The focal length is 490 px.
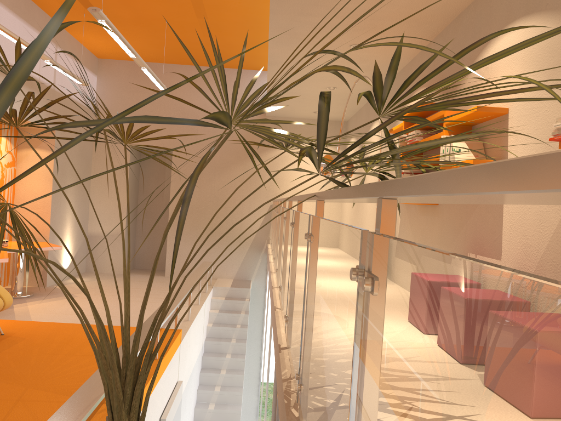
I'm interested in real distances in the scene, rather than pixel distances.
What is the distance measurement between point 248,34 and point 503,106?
5.31 metres

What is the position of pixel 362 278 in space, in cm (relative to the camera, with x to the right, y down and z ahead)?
(15, 12, 89)

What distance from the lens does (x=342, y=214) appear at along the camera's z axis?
32.2 ft

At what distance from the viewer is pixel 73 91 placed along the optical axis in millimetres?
8641

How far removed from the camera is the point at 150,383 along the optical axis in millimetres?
1820

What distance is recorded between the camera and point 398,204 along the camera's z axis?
6.18 feet

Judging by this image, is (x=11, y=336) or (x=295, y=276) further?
(x=11, y=336)

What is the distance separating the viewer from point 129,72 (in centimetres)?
977

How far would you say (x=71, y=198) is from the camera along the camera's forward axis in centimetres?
885

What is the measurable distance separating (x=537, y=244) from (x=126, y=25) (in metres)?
7.01

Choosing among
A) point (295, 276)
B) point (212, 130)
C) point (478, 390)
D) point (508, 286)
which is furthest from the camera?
point (212, 130)

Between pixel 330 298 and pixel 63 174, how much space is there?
826 centimetres

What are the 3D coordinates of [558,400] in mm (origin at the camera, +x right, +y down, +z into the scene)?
(165, 113, 288)

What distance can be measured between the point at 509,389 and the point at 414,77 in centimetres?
103

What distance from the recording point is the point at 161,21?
7.42 m

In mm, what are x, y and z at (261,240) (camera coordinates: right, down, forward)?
(-397, 610, 9926)

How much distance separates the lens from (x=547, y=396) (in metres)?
0.30

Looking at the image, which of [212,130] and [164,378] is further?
[212,130]

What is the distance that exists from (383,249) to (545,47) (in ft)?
9.13

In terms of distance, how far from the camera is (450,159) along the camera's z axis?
143 inches

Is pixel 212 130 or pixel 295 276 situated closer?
pixel 295 276

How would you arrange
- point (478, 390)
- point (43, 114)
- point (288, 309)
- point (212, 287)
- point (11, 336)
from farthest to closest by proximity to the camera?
point (212, 287), point (43, 114), point (11, 336), point (288, 309), point (478, 390)

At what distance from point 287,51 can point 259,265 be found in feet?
17.3
